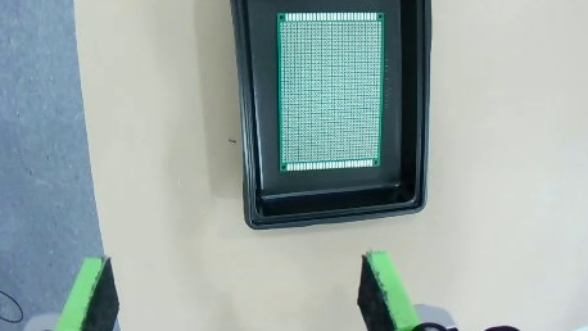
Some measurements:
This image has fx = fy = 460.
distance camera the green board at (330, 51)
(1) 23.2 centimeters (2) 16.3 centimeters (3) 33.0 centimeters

3

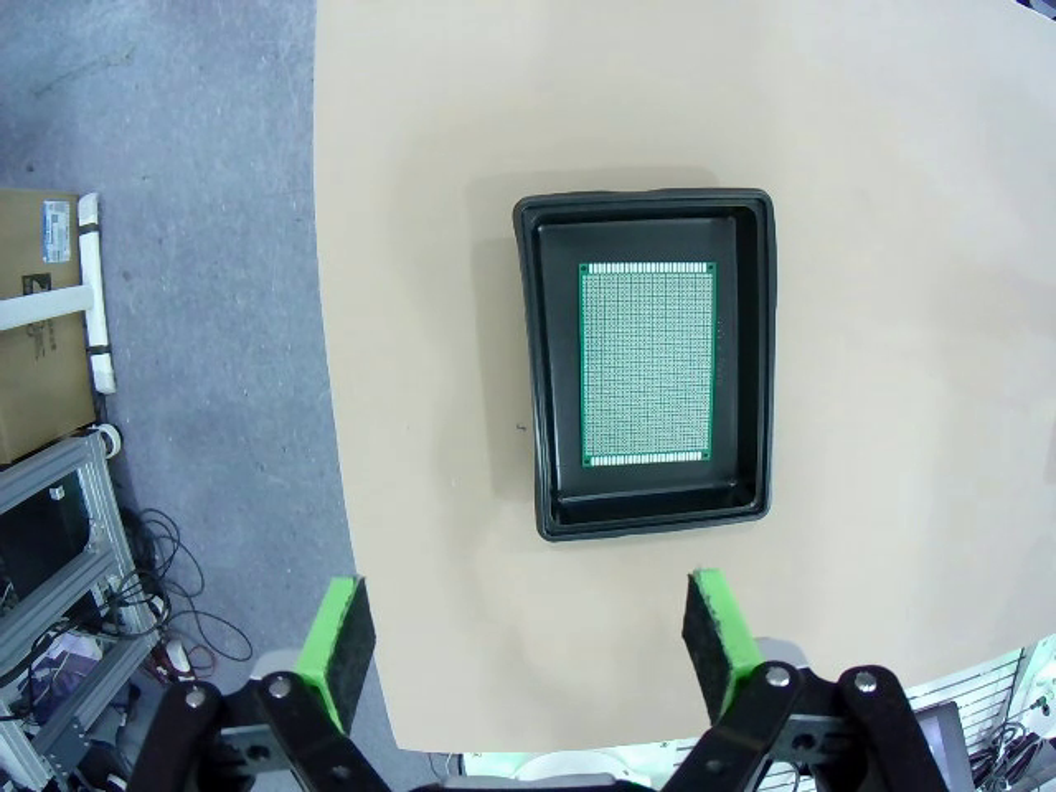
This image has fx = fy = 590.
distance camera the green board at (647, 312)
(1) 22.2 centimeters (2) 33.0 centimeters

2

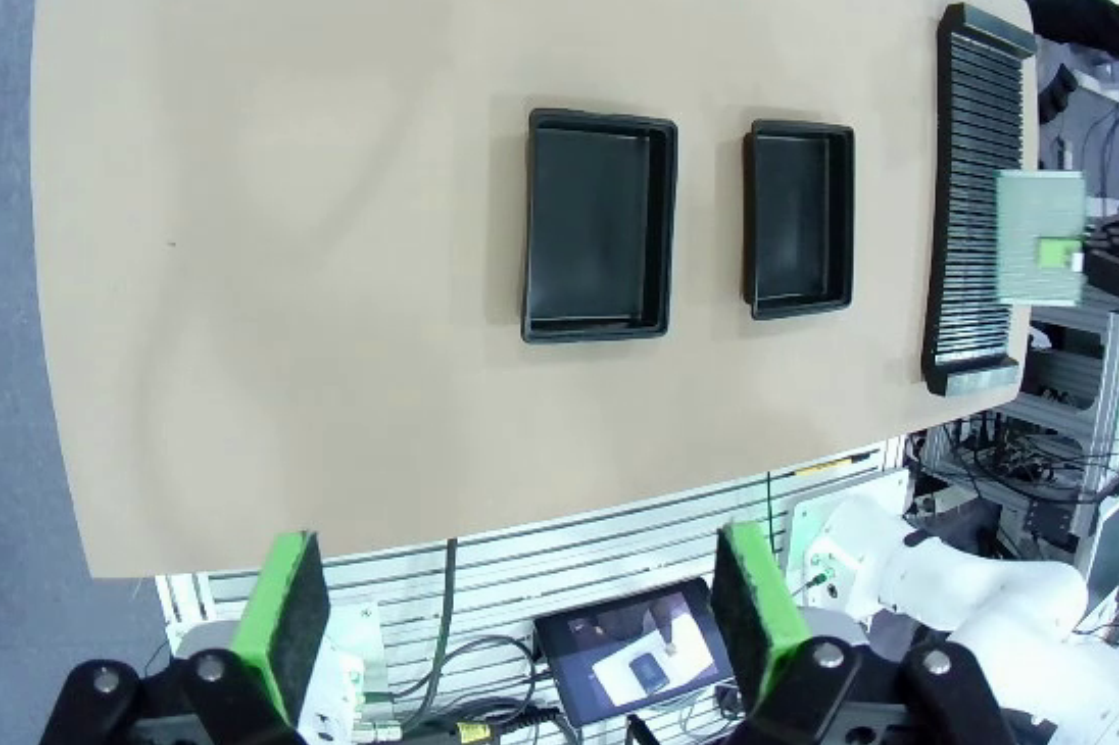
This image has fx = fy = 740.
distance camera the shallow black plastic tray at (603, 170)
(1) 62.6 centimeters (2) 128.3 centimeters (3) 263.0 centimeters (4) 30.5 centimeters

1

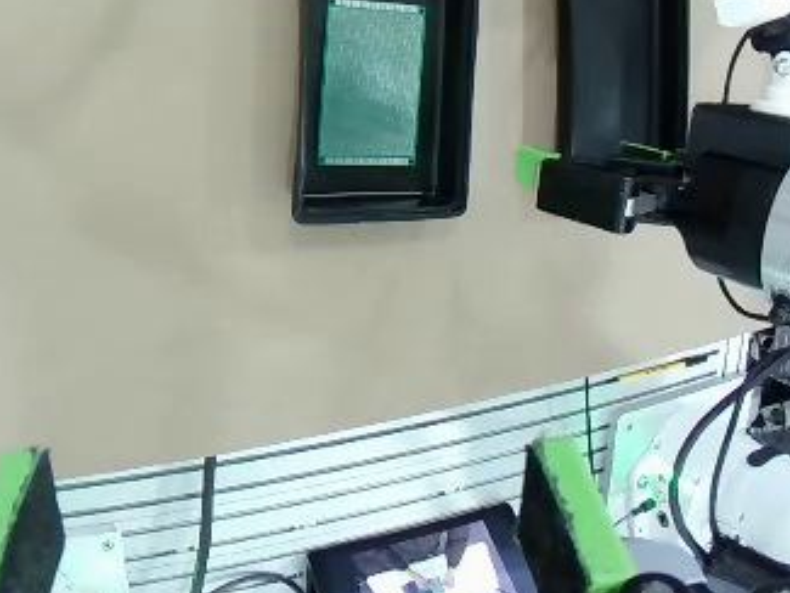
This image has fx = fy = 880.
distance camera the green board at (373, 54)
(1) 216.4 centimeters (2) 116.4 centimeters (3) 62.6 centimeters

3

